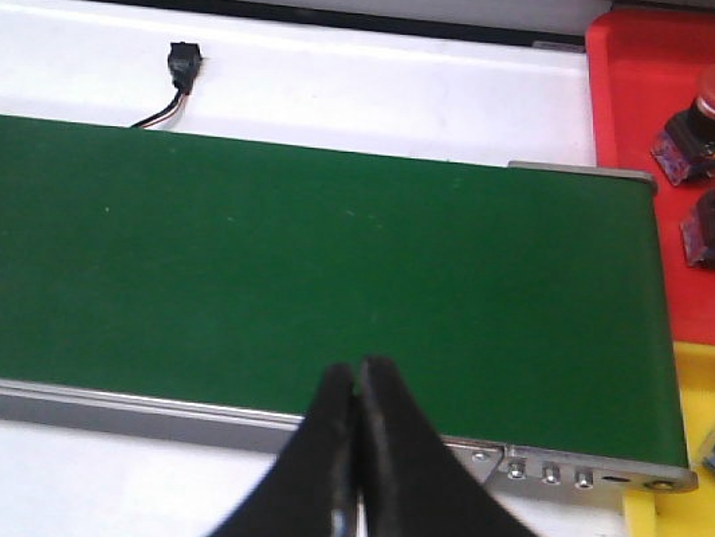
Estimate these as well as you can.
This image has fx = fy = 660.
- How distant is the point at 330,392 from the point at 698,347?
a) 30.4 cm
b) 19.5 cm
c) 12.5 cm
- a
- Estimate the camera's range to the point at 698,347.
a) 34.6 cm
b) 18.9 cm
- a
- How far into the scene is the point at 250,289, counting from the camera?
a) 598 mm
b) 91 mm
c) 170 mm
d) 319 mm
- d
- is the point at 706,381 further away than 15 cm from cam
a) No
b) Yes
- b
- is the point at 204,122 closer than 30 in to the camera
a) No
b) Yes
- b
